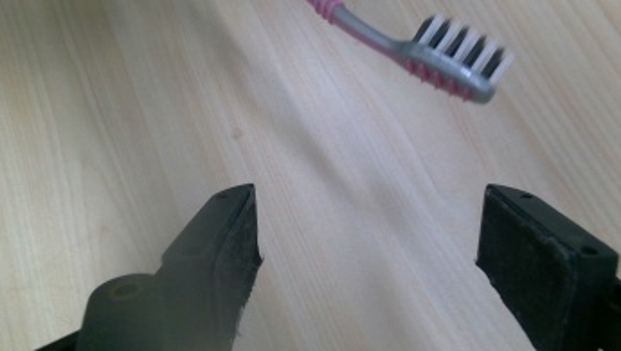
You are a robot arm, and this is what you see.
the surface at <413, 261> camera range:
188 millimeters
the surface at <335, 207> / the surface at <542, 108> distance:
125 millimeters
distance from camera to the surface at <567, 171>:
193 millimeters
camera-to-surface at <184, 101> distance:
224 millimeters
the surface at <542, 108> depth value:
205 millimeters
